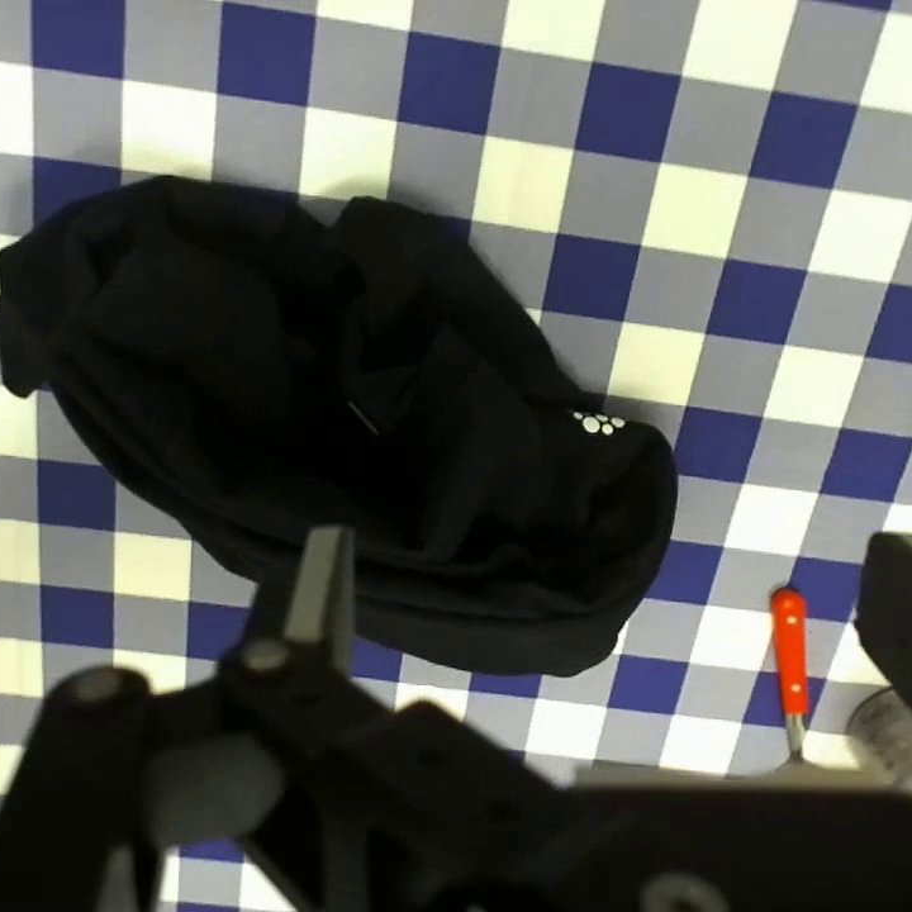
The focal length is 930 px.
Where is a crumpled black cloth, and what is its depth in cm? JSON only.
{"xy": [327, 381], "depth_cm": 43.9}
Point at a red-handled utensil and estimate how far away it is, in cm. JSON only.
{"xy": [791, 652], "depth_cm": 56.5}
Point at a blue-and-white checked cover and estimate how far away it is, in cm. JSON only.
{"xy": [758, 316], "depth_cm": 49.8}
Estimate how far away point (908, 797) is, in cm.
9.6
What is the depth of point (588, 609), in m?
0.454
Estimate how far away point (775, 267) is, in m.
0.489
